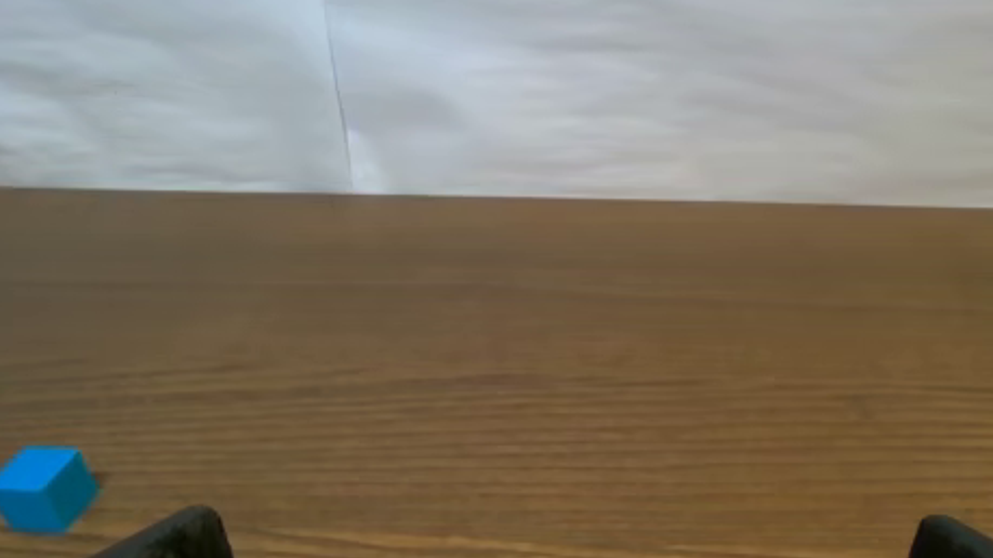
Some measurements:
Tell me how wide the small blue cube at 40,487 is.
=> 4.1 centimetres.
